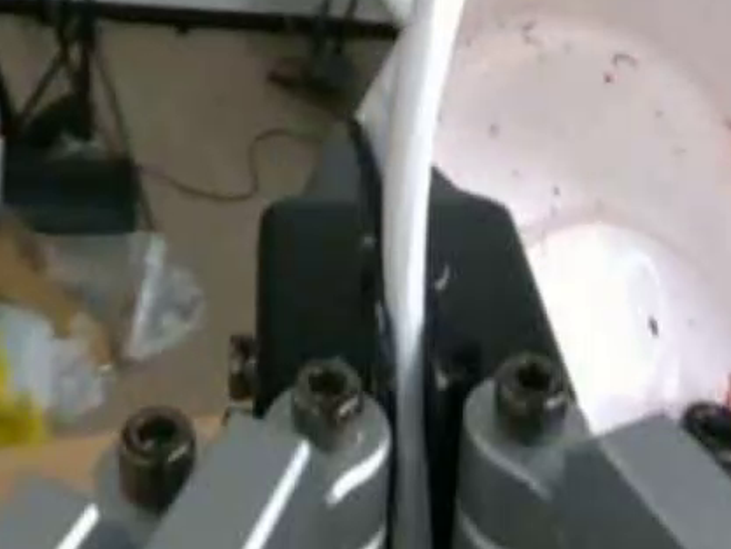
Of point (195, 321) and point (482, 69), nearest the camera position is point (482, 69).
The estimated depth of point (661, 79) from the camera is 9in.
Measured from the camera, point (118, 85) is 101in away.
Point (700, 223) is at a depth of 9in.
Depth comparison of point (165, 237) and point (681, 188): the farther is point (165, 237).
